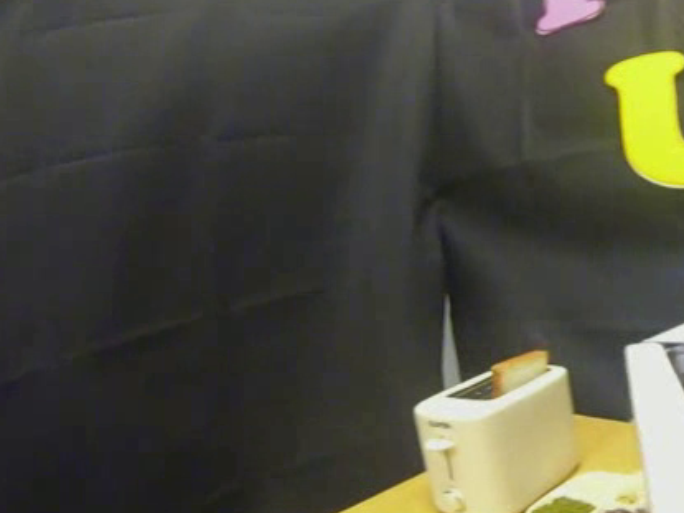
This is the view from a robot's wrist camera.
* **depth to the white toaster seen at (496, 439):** 22 inches.
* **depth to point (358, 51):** 47 inches.
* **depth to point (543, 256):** 40 inches.
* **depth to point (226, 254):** 41 inches.
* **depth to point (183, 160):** 40 inches.
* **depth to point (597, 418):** 35 inches.
